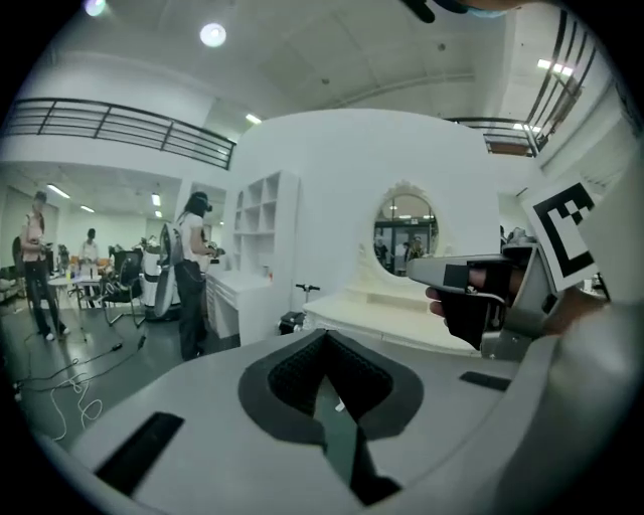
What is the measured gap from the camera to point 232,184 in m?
2.597

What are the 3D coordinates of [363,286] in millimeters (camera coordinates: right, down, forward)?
(310, 244, 1126)

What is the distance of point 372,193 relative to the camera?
114.5 cm

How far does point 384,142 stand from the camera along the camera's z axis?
108.5 cm

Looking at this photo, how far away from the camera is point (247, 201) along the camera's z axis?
1.782 metres

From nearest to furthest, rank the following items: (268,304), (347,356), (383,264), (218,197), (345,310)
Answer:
(347,356)
(345,310)
(383,264)
(268,304)
(218,197)

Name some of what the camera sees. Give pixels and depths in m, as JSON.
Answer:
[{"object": "table", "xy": [372, 314], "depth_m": 0.852}]

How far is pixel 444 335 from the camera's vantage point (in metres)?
0.565

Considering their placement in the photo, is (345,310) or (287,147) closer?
(345,310)

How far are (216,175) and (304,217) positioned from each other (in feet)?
8.555

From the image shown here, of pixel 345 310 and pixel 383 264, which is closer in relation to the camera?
pixel 345 310

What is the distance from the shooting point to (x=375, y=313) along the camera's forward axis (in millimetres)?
861

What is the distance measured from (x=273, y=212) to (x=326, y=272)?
2.844 ft

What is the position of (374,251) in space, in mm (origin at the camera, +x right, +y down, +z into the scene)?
(397, -19, 1130)

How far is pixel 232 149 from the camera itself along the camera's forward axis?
9.292ft

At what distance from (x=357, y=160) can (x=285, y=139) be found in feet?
4.239

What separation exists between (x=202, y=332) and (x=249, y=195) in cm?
183.8

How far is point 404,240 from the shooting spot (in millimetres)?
1036
